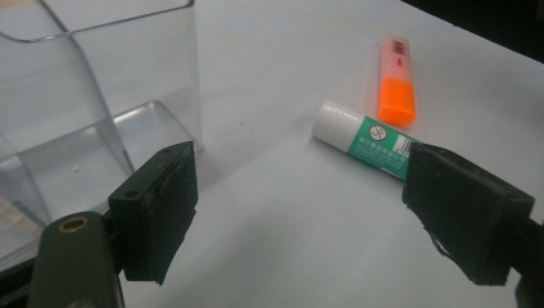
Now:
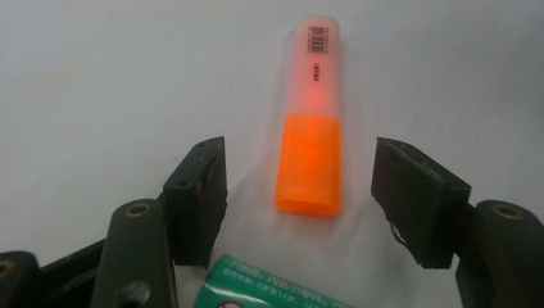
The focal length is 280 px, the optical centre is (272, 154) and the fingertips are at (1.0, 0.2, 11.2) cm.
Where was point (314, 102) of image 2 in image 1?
[400, 74]
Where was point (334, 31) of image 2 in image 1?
[407, 45]
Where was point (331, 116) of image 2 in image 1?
[409, 82]
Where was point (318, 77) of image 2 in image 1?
[401, 64]
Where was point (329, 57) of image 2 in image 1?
[405, 56]
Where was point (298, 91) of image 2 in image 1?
[390, 68]
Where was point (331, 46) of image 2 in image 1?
[406, 52]
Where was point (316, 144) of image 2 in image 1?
[402, 90]
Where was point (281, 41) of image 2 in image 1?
[370, 49]
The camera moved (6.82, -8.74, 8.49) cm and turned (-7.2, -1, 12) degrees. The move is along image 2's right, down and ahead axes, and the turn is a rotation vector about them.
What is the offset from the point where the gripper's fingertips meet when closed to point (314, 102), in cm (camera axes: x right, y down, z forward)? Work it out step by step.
Same point in image 1: (400, 74)
Lens distortion: small
Without the rotation = (400, 74) rotated by (7.2, 1, -12) degrees = (388, 6)
Disparity in y = 6 - 102 = -96 px
Pixels from centre = 6 - 154 = -148 px
Depth = (focal length * move down - pixels from centre * move ahead) / disparity = (280 * (-8.74) - (-148) * 8.49) / (-96) = (-2447.2 - (-1256.52)) / (-96) = -1190.68 / (-96) = 12.4 cm
Right of the camera = (x - centre x) * depth / focal length = (314 - 272) * 12.4 / 280 = 1.9 cm
Down from the camera = (y - centre y) * depth / focal length = (102 - 154) * 12.4 / 280 = -2.3 cm
From the fingertips = (right, down, depth) - fingertips = (1.9, -2.3, 12.4) - (1.0, 0.2, 11.2) = (0.9, -2.5, 1.2) cm
Between the fingers? no
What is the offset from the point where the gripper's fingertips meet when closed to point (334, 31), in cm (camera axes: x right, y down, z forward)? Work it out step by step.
Same point in image 1: (407, 45)
Lens distortion: small
Without the rotation = (407, 45) rotated by (7.2, 1, -12) degrees = (391, -28)
Disparity in y = -28 - 31 = -59 px
Pixels from centre = -28 - 154 = -182 px
Depth = (focal length * move down - pixels from centre * move ahead) / disparity = (280 * (-8.74) - (-182) * 8.49) / (-59) = (-2447.2 - (-1545.18)) / (-59) = -902.02 / (-59) = 15.3 cm
Right of the camera = (x - centre x) * depth / focal length = (334 - 272) * 15.3 / 280 = 3.4 cm
Down from the camera = (y - centre y) * depth / focal length = (31 - 154) * 15.3 / 280 = -6.7 cm
From the fingertips = (right, down, depth) - fingertips = (3.4, -6.7, 15.3) - (1.0, 0.2, 11.2) = (2.4, -6.9, 4.1) cm
Between the fingers? no
